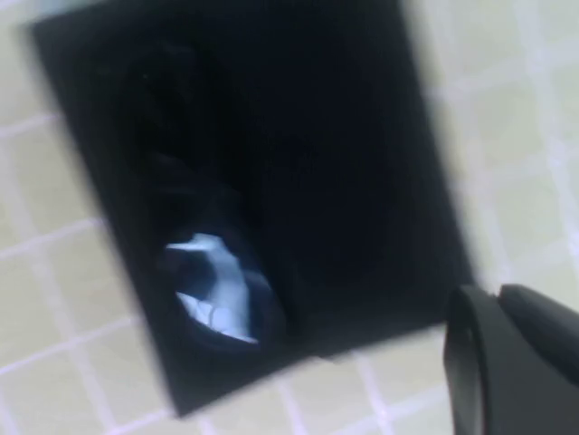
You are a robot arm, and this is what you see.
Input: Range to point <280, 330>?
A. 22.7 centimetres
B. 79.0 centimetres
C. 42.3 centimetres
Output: A.
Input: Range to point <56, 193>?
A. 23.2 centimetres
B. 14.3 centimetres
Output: A.
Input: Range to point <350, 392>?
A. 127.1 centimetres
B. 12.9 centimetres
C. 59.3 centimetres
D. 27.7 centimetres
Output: D.
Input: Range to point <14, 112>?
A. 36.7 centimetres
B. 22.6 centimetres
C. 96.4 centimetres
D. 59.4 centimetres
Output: B.
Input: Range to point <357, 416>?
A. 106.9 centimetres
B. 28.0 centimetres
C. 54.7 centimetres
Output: B.
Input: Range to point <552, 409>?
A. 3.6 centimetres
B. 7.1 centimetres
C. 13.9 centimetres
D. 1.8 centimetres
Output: B.
